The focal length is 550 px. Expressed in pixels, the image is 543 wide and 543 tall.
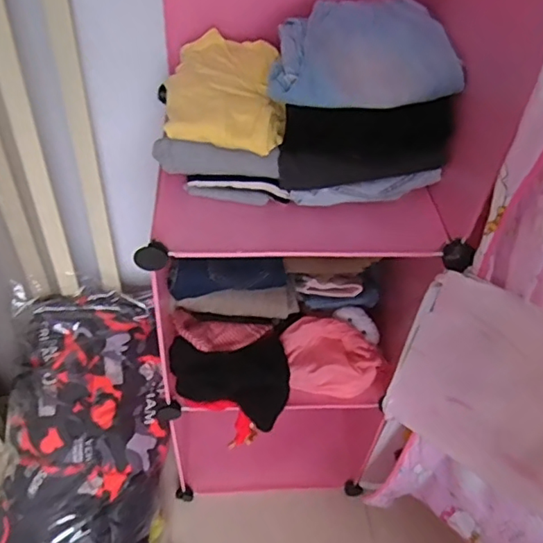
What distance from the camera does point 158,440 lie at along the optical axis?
1.035 meters

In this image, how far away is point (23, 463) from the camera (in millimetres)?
925

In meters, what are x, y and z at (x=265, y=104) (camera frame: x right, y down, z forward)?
(-0.008, -0.206, 0.672)

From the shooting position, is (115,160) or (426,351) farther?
(115,160)

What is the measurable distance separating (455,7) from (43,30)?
0.533m

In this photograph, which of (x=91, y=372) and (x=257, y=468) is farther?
(x=257, y=468)

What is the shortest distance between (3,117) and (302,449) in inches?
33.72

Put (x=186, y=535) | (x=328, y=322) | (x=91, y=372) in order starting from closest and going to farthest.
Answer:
(x=328, y=322), (x=91, y=372), (x=186, y=535)

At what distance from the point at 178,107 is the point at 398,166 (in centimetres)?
27.7

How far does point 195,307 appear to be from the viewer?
89.0cm

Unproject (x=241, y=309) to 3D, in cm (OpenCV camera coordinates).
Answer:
(-4.9, 6.3, 90.2)

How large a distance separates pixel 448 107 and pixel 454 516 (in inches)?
30.57

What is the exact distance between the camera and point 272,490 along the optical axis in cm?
120.2

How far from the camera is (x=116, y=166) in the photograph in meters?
0.944

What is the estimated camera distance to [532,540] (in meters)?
0.908

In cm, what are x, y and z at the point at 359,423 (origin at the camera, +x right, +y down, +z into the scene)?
(18.2, 31.5, 113.3)

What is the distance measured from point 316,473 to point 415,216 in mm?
717

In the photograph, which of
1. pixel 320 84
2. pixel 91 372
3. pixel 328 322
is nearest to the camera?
pixel 320 84

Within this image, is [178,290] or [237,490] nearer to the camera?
[178,290]

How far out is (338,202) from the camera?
686mm

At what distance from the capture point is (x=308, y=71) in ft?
2.027

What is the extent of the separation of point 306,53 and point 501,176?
267 millimetres

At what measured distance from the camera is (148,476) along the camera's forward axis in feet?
3.310
